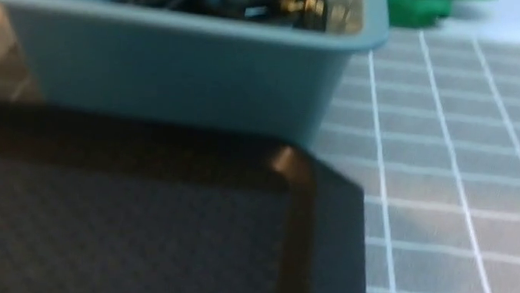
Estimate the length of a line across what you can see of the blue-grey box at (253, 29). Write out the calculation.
True span ≈ 20.1 cm
Edges: (15, 29), (388, 29)
Span in pixels = 388 − 15 = 373 px
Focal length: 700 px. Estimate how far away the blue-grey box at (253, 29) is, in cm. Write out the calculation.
Depth = focal length × true span / span in pixels = 700 × 20.1 / 373 = 37.7 cm
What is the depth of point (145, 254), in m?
0.330
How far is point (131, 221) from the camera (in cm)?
34.9
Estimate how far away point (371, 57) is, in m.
0.555
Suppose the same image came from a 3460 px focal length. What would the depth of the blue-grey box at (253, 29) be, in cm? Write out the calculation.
Depth = focal length × true span / span in pixels = 3460 × 20.1 / 373 = 186.5 cm
